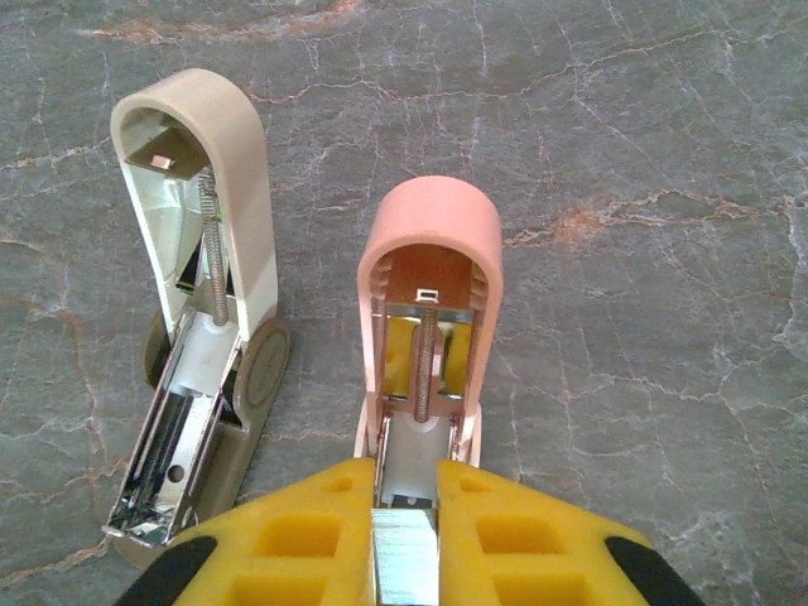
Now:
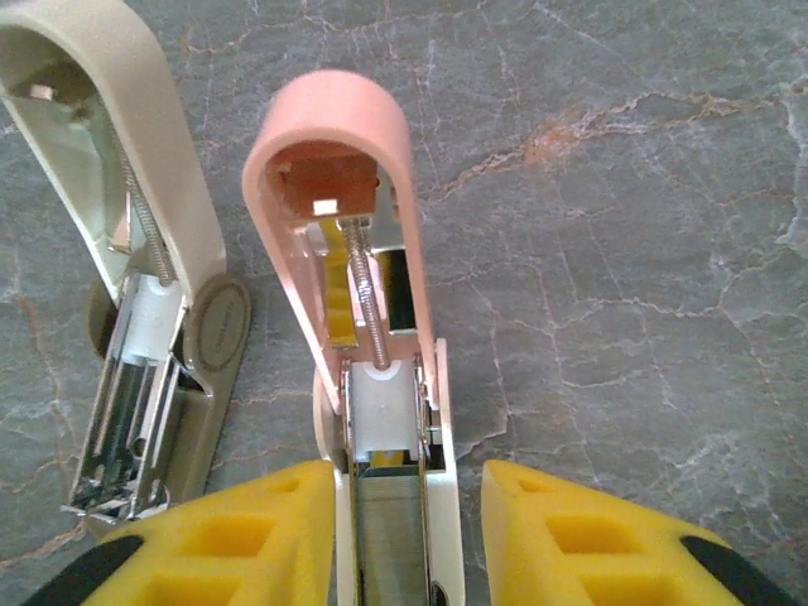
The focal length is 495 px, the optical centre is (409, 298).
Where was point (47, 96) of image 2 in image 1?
[165, 166]
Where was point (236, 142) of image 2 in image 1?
[287, 189]
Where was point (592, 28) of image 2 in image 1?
[623, 125]
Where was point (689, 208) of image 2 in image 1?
[698, 300]
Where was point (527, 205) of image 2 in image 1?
[552, 280]
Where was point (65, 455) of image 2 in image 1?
[95, 471]
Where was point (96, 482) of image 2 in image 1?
[131, 503]
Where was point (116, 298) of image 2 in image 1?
[172, 332]
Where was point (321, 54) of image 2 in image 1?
[373, 117]
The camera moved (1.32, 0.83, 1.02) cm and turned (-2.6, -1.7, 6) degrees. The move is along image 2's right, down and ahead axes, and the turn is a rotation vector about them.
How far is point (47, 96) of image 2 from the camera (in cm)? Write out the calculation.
In image 1: (165, 166)
Lens distortion: small
With the camera's turn undone = (165, 166) rotated by (2.6, 1.7, -6) degrees = (167, 169)
Parallax in x = 167 - 47 = 120 px
Pixels from centre = 167 - 409 = -242 px
Depth = (focal length * move right - pixels from centre * move ahead) / parallax = (495 * 1.32 - (-242) * 1.02) / 120 = (653.4 - (-246.84)) / 120 = 900.24 / 120 = 7.5 cm
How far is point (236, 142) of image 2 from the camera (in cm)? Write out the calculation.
In image 1: (287, 189)
Lens distortion: small
With the camera's turn undone = (287, 189) rotated by (2.6, 1.7, -6) degrees = (289, 179)
Parallax in x = 289 - 236 = 53 px
Pixels from centre = 289 - 409 = -120 px
Depth = (focal length * move right - pixels from centre * move ahead) / parallax = (495 * 1.32 - (-120) * 1.02) / 53 = (653.4 - (-122.4)) / 53 = 775.8 / 53 = 14.6 cm
